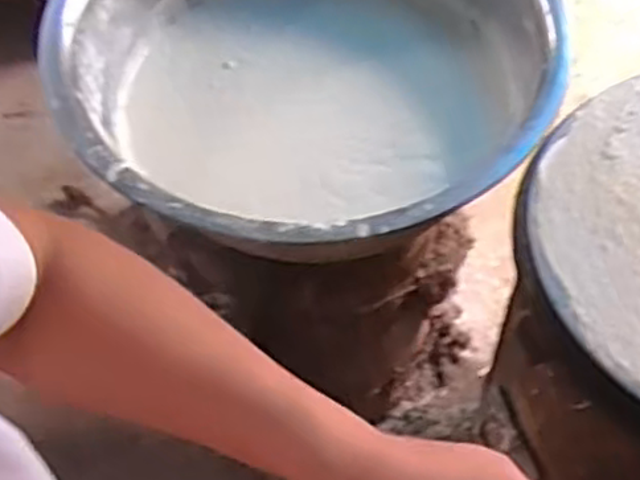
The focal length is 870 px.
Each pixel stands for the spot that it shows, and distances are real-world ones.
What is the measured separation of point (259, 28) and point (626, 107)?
24.35 inches

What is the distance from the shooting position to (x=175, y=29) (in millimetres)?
1205

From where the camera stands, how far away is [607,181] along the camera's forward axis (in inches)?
26.38

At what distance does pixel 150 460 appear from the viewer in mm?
1523

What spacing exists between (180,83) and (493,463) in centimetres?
85.7

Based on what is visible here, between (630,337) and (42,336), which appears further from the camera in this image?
(630,337)

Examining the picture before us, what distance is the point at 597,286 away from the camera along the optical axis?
24.46 inches

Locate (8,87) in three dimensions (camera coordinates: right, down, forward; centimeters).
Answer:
(-78.8, -38.6, 234.3)

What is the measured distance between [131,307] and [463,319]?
119.3cm

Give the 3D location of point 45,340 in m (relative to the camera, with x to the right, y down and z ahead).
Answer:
(-0.127, 0.048, 0.423)

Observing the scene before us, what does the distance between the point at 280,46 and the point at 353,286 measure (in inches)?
13.26

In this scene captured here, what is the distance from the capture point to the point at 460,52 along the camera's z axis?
1152mm

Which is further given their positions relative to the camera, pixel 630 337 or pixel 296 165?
pixel 296 165

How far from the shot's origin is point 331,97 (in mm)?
1096

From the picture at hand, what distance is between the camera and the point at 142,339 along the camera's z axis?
416 millimetres

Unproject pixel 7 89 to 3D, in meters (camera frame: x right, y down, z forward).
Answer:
(-0.791, -0.383, 2.344)

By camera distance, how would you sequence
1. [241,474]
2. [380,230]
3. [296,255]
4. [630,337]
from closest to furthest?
[630,337], [380,230], [296,255], [241,474]

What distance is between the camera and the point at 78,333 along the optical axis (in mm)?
419

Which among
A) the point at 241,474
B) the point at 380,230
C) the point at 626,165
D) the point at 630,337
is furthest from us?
the point at 241,474

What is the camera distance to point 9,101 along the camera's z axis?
232.5 centimetres

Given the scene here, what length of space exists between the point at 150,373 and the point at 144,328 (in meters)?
0.021

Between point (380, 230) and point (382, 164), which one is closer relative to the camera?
point (380, 230)

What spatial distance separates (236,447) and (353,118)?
667 mm
